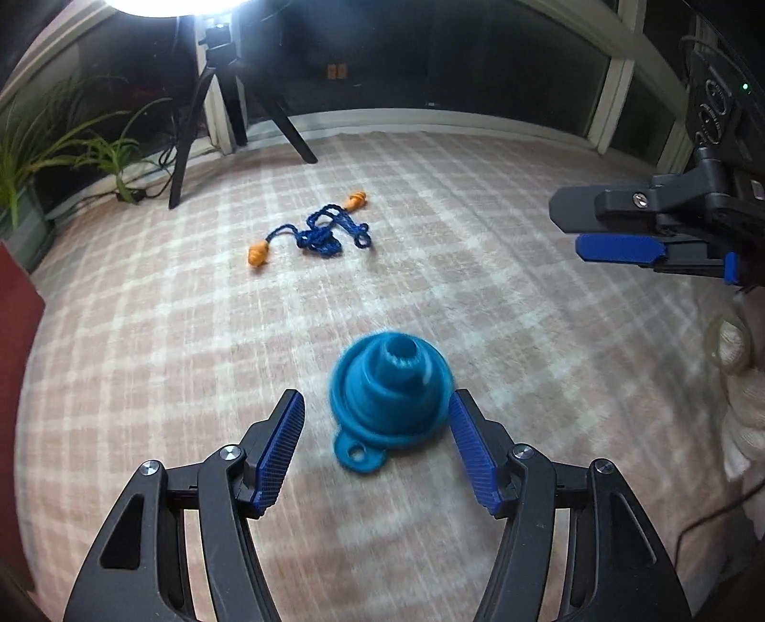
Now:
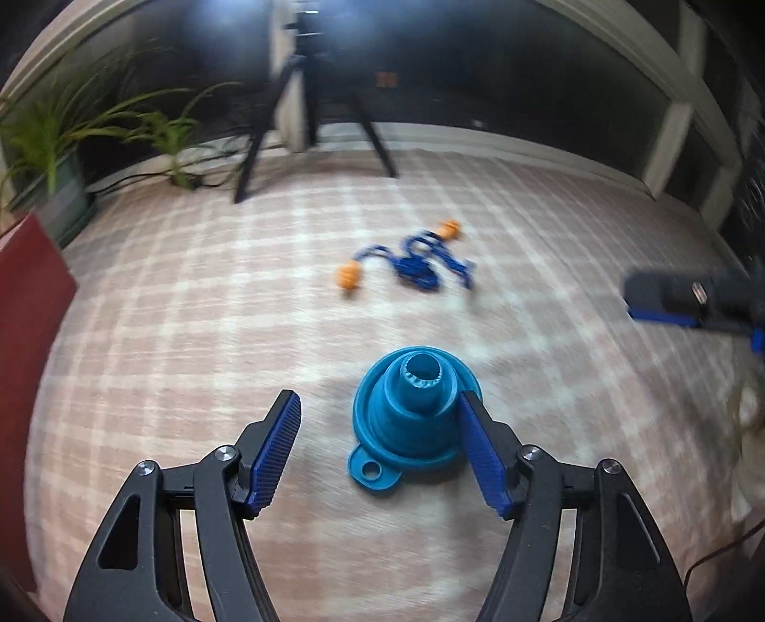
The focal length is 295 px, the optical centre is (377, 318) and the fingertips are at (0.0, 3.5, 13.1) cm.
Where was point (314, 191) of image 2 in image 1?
[239, 187]
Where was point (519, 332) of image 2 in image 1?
[419, 282]
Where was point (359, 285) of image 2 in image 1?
[267, 261]
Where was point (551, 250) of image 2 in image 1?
[465, 206]
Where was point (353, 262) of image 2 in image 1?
[261, 241]
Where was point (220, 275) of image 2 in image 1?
[157, 272]
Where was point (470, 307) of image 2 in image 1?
[368, 265]
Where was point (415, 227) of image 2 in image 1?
[324, 204]
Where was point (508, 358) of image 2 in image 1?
[407, 307]
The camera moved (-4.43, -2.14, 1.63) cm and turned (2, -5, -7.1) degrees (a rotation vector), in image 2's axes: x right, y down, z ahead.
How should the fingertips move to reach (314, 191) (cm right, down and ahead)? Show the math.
In image 1: (239, 187)
Lens distortion: too large to triangulate
Estimated depth: about 26.9 cm
Right of the camera: about -6.2 cm
Down from the camera: about -12.6 cm
Offset = (right, down, depth) - fingertips = (-6.2, -12.6, 26.9) - (0.0, 3.5, 13.1) = (-6.2, -16.1, 13.8) cm
Between the fingers? no
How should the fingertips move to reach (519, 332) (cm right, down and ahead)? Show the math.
In image 1: (419, 282)
Lens distortion: too large to triangulate
Estimated depth: about 17.6 cm
Right of the camera: about 9.2 cm
Down from the camera: about 0.9 cm
Offset = (right, down, depth) - fingertips = (9.2, 0.9, 17.6) - (0.0, 3.5, 13.1) = (9.2, -2.6, 4.5) cm
Between the fingers? no
